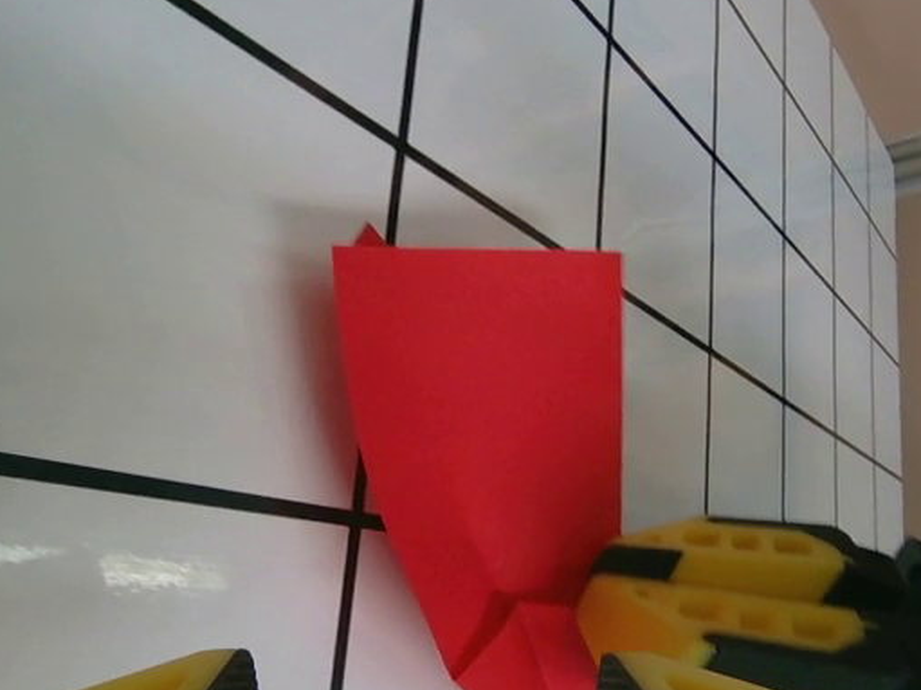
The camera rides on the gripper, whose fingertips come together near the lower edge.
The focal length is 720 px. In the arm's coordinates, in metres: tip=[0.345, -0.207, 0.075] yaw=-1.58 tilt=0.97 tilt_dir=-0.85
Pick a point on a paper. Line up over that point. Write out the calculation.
Paper: at (483, 402)
Spot straight below the gripper: (179, 627)
Offset right in the image: about 0.070 m
Offset up in the image: about 0.050 m
Image right, in the arm's axes = (cos(yaw), sin(yaw)) = (cos(-1.58), sin(-1.58)) = (-0.009, -1.000)
Image up, in the arm's axes = (-sin(yaw), cos(yaw)) = (1.000, -0.009)
Move = offset right * image right + offset up * image up = 0.070 * (-0.009, -1.000) + 0.050 * (1.000, -0.009) = (0.049, -0.070) m
Target = tip + move = (0.345, -0.207) + (0.049, -0.070) = (0.394, -0.277) m
Distance to move = sqrt(0.049^2 + (-0.070)^2) = 0.085 m
Lined up before moving (within 0.02 m)? 0.085 >= 0.02, so no
